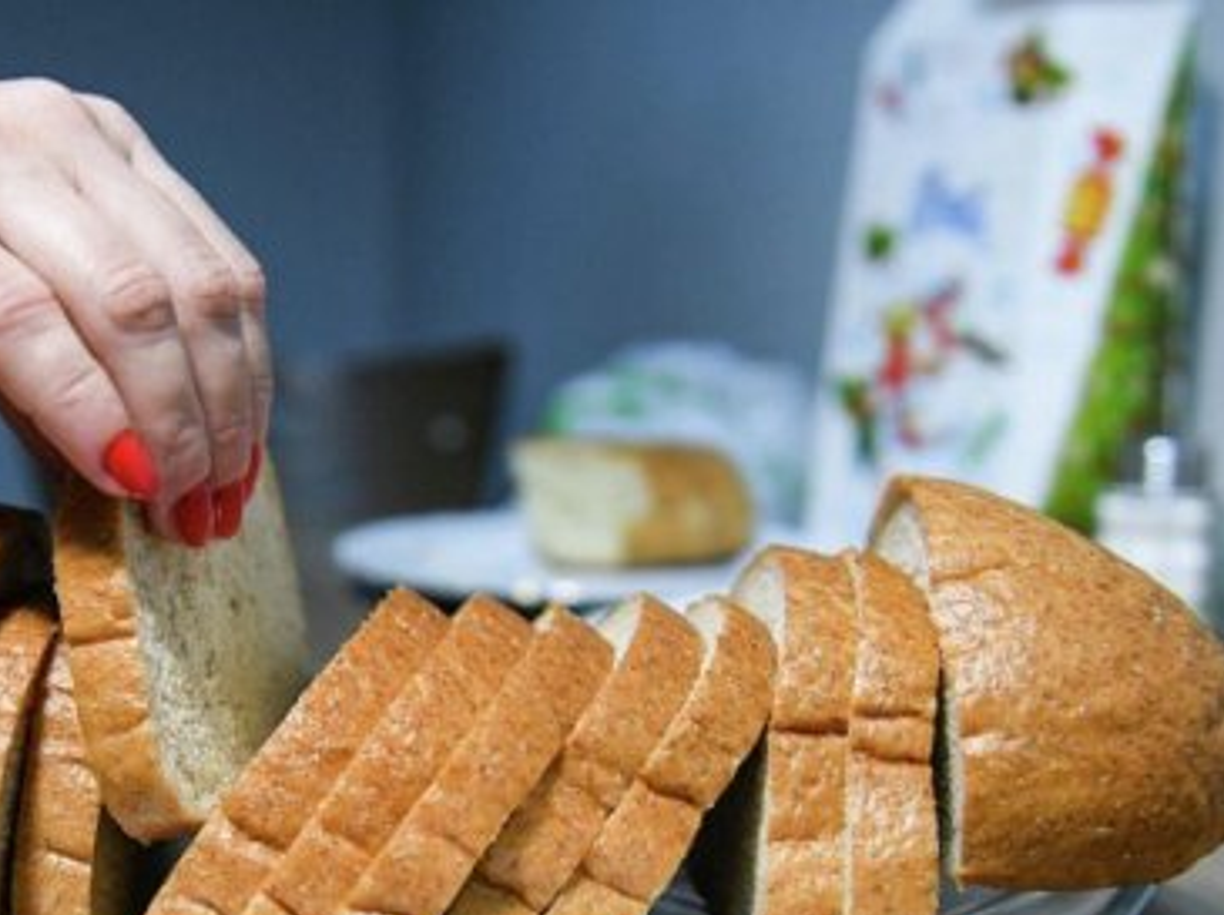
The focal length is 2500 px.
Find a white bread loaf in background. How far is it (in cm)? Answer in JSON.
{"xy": [632, 501], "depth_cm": 92.8}
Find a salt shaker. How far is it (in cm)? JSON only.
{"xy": [1165, 521], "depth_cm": 82.8}
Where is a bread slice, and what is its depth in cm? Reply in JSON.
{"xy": [890, 796], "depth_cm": 48.7}
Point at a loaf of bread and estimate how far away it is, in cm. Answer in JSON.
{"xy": [357, 775], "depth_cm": 48.4}
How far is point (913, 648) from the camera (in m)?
0.490
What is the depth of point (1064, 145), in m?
0.882
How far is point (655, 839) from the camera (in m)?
0.493
